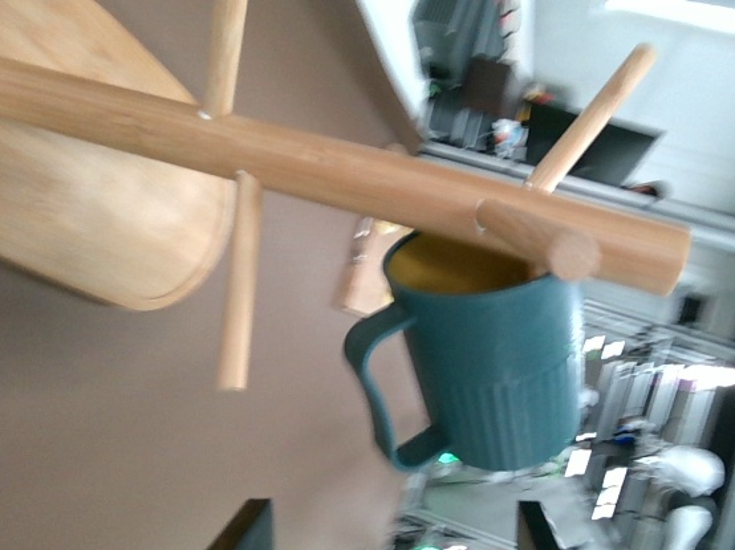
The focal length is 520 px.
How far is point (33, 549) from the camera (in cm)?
32.0
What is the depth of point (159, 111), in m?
0.188
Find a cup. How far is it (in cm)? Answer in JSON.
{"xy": [494, 334], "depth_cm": 18.6}
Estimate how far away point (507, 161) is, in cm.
79.3
